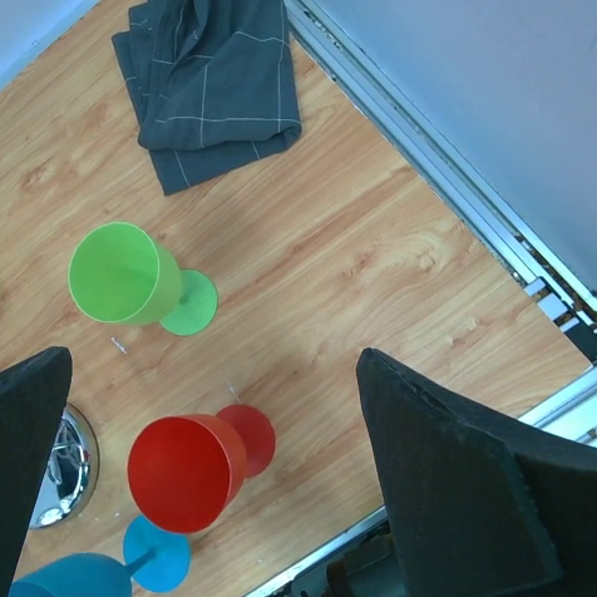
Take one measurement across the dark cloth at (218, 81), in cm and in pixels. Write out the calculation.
Real span ~ 19.7 cm
Endpoints: (132, 104), (292, 63)
Apparent span = sqrt((292 - 132)**2 + (104 - 63)**2) = 165 px
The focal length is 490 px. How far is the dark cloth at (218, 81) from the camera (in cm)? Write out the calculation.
Distance from the camera = focal length * real span / apparent span = 490 * 19.7 / 165 = 58.5 cm
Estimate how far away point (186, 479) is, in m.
0.38
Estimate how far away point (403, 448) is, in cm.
11.3
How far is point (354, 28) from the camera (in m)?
0.55
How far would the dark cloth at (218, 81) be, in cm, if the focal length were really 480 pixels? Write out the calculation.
Distance from the camera = focal length * real span / apparent span = 480 * 19.7 / 165 = 57.3 cm
